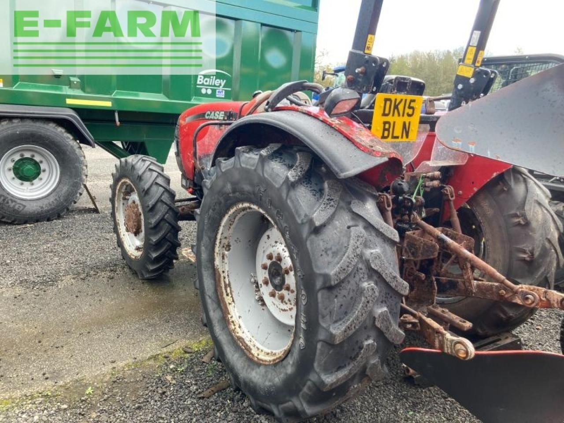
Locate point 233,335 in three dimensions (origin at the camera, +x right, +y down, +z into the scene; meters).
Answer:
(-0.23, 0.59, 2.10)

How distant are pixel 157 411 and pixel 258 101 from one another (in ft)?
7.02

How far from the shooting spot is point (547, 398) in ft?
5.33

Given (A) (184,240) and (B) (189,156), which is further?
(A) (184,240)

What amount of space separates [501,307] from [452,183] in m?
0.69

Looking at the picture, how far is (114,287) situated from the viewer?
3451 mm

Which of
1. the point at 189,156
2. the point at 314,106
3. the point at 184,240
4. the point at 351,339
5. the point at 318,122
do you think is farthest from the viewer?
the point at 184,240

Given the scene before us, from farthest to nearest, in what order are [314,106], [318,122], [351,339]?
1. [314,106]
2. [318,122]
3. [351,339]

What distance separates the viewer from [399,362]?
8.25 ft

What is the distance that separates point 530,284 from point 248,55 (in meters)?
5.63

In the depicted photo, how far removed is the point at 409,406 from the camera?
2.17 m

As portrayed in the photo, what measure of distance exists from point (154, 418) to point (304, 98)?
2.66m

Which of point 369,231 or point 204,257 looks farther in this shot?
point 204,257

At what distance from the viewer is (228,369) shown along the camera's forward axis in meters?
2.06

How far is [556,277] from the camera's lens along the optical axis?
3.30 m

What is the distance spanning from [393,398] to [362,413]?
0.70 feet

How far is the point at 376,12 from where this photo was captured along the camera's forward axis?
1921mm

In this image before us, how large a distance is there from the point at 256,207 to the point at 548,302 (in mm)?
1197

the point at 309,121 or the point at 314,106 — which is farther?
the point at 314,106

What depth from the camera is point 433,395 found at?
2.26 meters

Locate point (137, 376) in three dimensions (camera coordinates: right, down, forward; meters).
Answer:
(-0.76, 0.87, 2.35)

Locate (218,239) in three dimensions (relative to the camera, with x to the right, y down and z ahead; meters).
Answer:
(-0.31, 0.14, 2.17)

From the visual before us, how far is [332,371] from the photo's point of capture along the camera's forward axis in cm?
154
